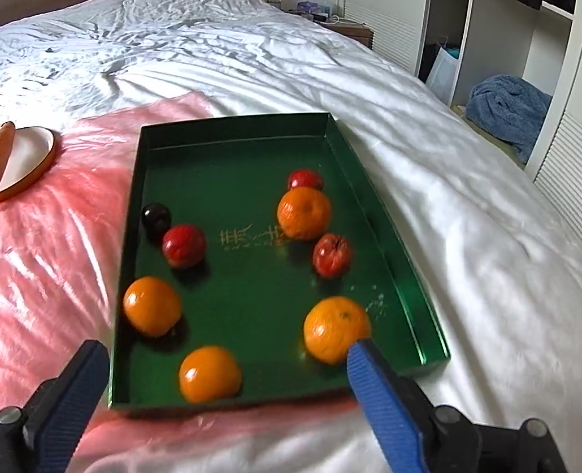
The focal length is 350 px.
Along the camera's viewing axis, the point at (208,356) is 19.4 cm out.
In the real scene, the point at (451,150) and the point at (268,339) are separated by 34.0 cm, point to point.
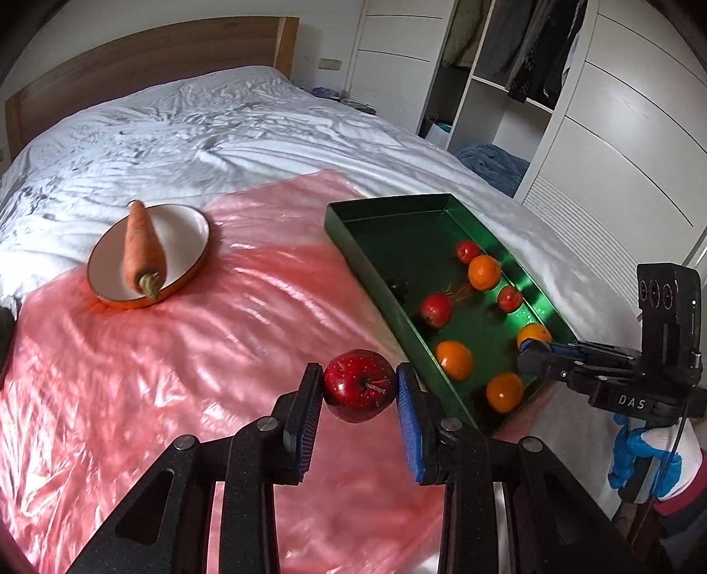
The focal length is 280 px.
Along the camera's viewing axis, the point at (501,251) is 36.0 cm out.
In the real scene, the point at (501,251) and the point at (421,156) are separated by 35.1 cm, point to point.
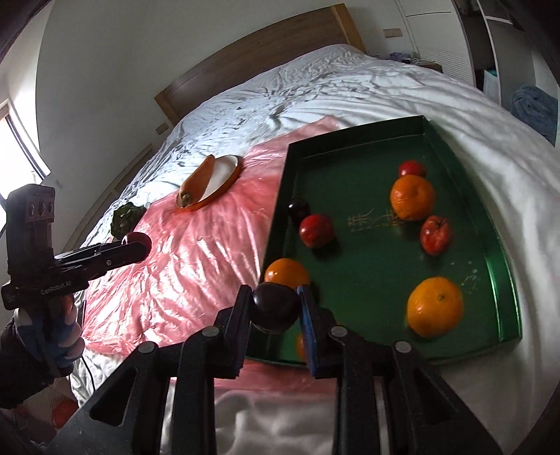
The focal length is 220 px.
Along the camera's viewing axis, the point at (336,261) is 19.9 cm out.
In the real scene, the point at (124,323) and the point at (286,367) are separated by 28.5 cm, point to point.
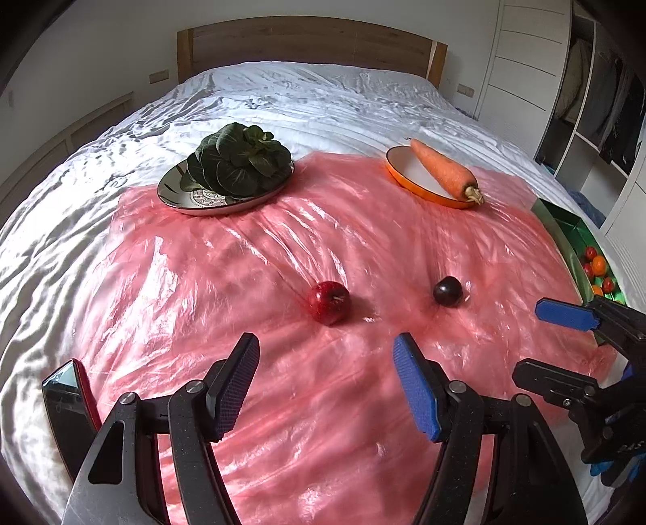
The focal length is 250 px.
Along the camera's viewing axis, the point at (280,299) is 18.4 cm out.
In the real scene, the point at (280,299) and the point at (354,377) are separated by 7.9 cm, point to point.
